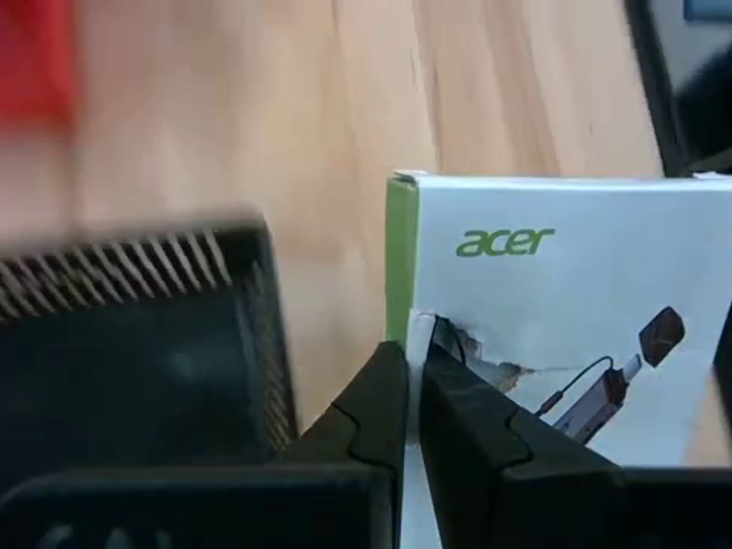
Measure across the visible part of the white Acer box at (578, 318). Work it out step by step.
True size: about 7.7 cm
Edge pixels: (388, 317), (724, 320)
Apparent size = sqrt((724 - 388)^2 + (320 - 317)^2) = 336 px
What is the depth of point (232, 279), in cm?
22.2
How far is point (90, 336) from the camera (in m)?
0.21
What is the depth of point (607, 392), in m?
0.11
